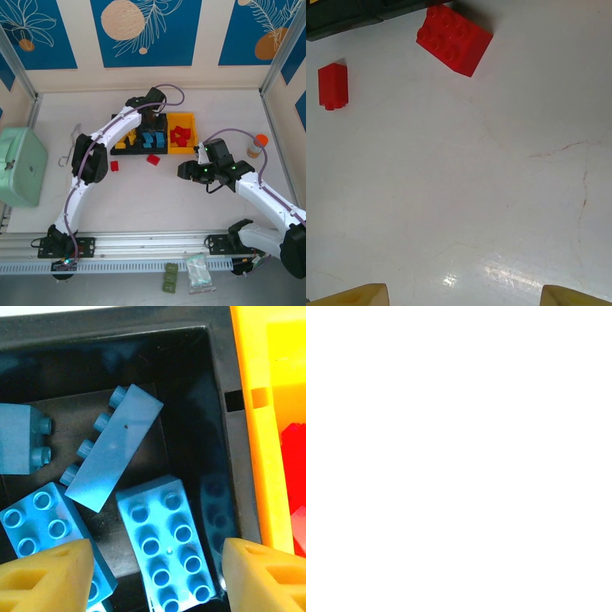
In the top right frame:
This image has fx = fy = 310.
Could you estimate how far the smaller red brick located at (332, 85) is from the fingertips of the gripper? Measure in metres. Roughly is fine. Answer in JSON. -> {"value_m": 0.29}
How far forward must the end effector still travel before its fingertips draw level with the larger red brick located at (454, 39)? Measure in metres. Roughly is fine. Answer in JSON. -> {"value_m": 0.16}
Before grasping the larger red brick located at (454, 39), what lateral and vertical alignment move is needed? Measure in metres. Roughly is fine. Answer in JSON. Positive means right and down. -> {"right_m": -0.01, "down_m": -0.07}
